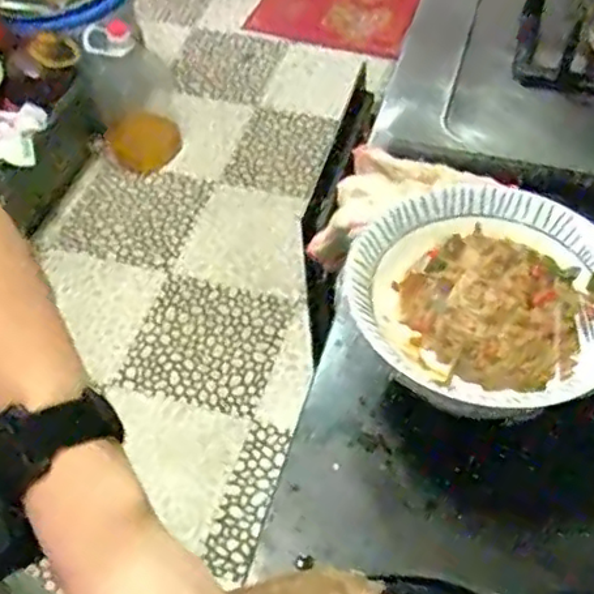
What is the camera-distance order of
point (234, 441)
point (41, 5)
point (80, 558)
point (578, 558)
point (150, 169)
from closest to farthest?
1. point (80, 558)
2. point (578, 558)
3. point (234, 441)
4. point (41, 5)
5. point (150, 169)

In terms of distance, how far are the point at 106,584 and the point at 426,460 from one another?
253 mm

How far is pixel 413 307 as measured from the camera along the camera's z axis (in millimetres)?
482

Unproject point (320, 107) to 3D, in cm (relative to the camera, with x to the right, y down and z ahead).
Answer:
(6.1, -48.7, 191.9)

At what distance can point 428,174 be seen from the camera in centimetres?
62.7

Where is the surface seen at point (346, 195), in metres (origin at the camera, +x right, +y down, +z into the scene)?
(0.045, -0.091, 0.664)

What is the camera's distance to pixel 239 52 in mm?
2089

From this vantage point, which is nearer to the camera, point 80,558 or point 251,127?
point 80,558

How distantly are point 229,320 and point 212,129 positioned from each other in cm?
58.2

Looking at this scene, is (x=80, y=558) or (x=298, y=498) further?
(x=298, y=498)

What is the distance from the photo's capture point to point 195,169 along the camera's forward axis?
1800 mm

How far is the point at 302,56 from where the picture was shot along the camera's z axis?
2.08 meters

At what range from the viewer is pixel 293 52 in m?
2.07

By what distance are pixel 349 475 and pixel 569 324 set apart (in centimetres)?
17.6

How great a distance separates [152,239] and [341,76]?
0.70 m

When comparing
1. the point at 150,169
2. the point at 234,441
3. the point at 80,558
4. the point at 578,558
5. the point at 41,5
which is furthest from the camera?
the point at 150,169

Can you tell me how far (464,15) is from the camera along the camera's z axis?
56.03 inches

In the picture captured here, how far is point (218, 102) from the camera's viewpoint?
1.95m

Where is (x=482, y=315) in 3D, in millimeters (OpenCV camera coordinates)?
(119, 12, 470)

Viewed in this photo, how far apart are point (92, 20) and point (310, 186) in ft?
1.96

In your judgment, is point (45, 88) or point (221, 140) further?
point (221, 140)

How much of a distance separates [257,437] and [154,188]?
70.6 cm

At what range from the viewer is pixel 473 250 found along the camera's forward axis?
0.50m
